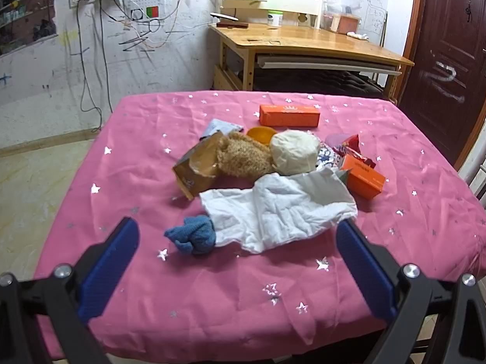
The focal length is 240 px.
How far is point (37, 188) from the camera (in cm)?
114.3
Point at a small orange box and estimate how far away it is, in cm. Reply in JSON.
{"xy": [366, 181], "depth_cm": 22.7}
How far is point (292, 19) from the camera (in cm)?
145.4
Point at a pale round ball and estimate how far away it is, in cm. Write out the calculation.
Location: (294, 151)
Opposite edges: (271, 155), (319, 148)
Apparent size = √((319 − 271)² + (155 − 148)²) = 49 px
Real size ≈ 5.0 cm
Depth = focal length × real size ÷ apparent size = 240 × 5.0 ÷ 49 = 24.5 cm
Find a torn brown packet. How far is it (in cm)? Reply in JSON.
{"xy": [196, 170], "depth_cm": 23.1}
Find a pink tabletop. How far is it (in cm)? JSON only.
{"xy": [194, 284], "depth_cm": 16.4}
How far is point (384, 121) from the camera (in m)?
0.397
